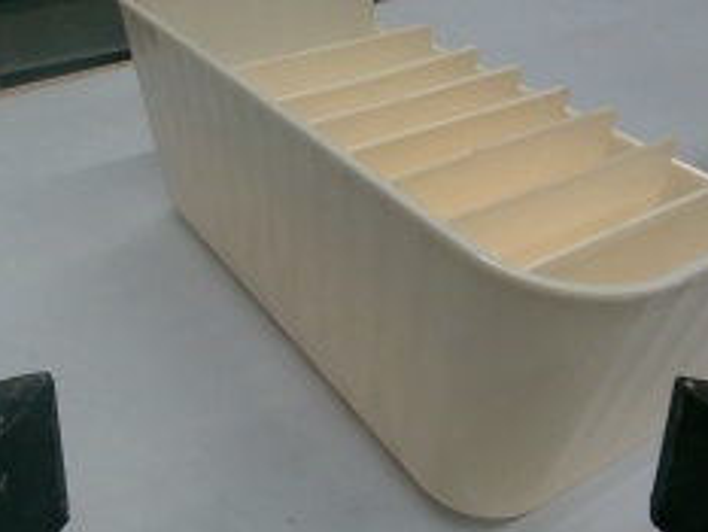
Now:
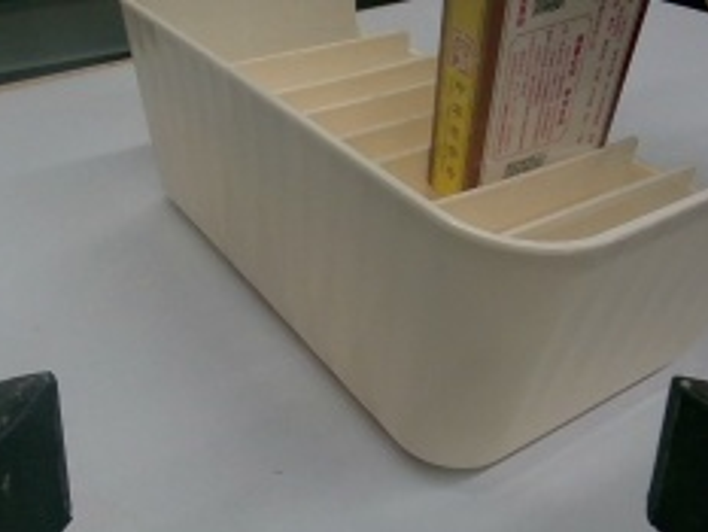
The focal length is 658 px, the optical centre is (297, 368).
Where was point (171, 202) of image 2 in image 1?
[178, 214]
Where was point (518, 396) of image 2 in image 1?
[559, 445]
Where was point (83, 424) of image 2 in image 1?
[79, 464]
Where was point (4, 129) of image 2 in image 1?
[6, 136]
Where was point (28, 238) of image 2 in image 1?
[27, 255]
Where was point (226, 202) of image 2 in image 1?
[233, 217]
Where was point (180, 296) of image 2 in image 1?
[186, 318]
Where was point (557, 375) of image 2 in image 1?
[604, 420]
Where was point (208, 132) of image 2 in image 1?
[212, 142]
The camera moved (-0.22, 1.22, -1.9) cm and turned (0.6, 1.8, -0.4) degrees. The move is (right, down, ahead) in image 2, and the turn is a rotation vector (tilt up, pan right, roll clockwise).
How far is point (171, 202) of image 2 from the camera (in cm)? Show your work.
Match in image 1: (178, 214)
Lens distortion: small
With the camera's turn undone = (178, 214) rotated by (-0.6, -1.8, 0.4) degrees = (158, 219)
Disparity in y = 219 - 202 = 17 px
Pixels from centre = 219 - 368 = -149 px
Depth = (focal length * move down - pixels from centre * move ahead) / disparity = (658 * 1.22 - (-149) * (-1.9)) / 17 = (802.76 - 283.1) / 17 = 519.66 / 17 = 30.6 cm
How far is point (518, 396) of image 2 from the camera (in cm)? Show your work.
Match in image 1: (559, 445)
Lens distortion: small
With the camera's turn undone = (559, 445) rotated by (-0.6, -1.8, 0.4) degrees = (535, 453)
Disparity in y = 453 - 396 = 57 px
Pixels from centre = 453 - 368 = 85 px
Depth = (focal length * move down - pixels from centre * move ahead) / disparity = (658 * 1.22 - 85 * (-1.9)) / 57 = (802.76 - (-161.5)) / 57 = 964.26 / 57 = 16.9 cm
